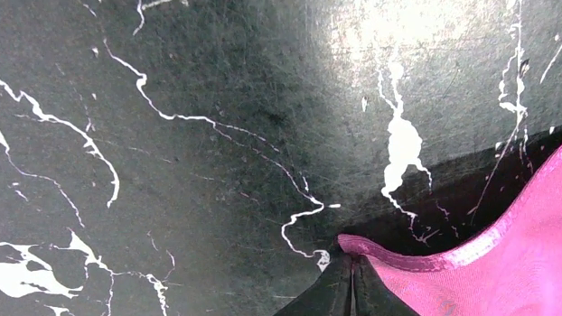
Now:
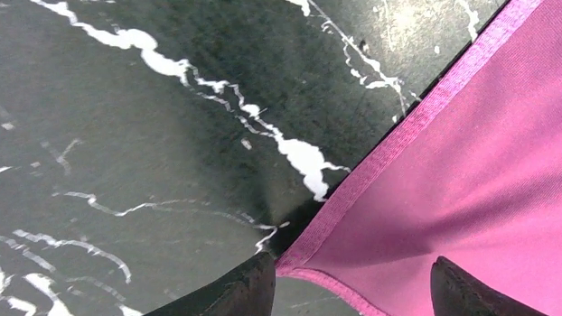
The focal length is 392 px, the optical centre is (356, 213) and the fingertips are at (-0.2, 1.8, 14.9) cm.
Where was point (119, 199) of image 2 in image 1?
[176, 97]
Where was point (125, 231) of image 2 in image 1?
[153, 140]
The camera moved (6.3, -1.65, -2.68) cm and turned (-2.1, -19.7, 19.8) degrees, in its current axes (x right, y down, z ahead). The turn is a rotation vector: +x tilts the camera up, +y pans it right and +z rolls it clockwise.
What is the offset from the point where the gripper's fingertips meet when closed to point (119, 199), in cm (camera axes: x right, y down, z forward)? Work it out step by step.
In image 1: (176, 97)
Lens distortion: small
Corrected for the turn = (176, 97) rotated by (2.1, 19.7, -19.8) degrees = (291, 134)
Parallax in x = 291 - 119 = 172 px
Pixels from centre = 291 - 356 = -65 px
Depth = (focal length · move right - pixels from centre · move ahead) / parallax = (392 · 6.3 - (-65) · (-2.68)) / 172 = (2469.6 - 174.2) / 172 = 2295.4 / 172 = 13.3 cm
Right of the camera = (x - centre x) · depth / focal length = (119 - 356) · 13.3 / 392 = -8.0 cm
Down from the camera = (y - centre y) · depth / focal length = (199 - 213) · 13.3 / 392 = -0.5 cm
From the fingertips = (right, down, depth) - fingertips = (-8.0, -0.5, 13.3) - (-0.2, 1.8, 14.9) = (-7.8, -2.3, -1.6) cm
If I closed now, would that point be between the fingertips? no
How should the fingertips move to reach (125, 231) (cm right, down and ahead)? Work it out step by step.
In image 1: (153, 140)
Lens distortion: small
Corrected for the turn = (153, 140) rotated by (2.1, 19.7, -19.8) degrees = (287, 178)
Parallax in x = 287 - 125 = 162 px
Pixels from centre = 287 - 356 = -69 px
Depth = (focal length · move right - pixels from centre · move ahead) / parallax = (392 · 6.3 - (-69) · (-2.68)) / 162 = (2469.6 - 184.92) / 162 = 2284.68 / 162 = 14.1 cm
Right of the camera = (x - centre x) · depth / focal length = (125 - 356) · 14.1 / 392 = -8.3 cm
Down from the camera = (y - centre y) · depth / focal length = (231 - 213) · 14.1 / 392 = 0.6 cm
From the fingertips = (right, down, depth) - fingertips = (-8.3, 0.6, 14.1) - (-0.2, 1.8, 14.9) = (-8.1, -1.2, -0.8) cm
If I closed now, would that point be between the fingertips? no
